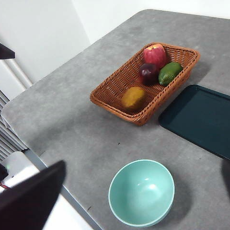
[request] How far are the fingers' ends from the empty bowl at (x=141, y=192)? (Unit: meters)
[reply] 0.324
